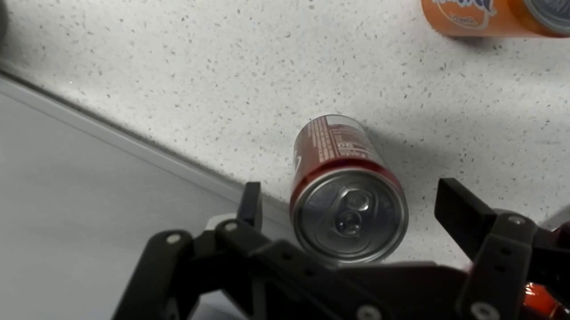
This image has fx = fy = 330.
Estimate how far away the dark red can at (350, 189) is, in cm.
14.4
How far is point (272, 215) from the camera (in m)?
0.265
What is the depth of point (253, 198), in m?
0.138
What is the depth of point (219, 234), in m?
0.112
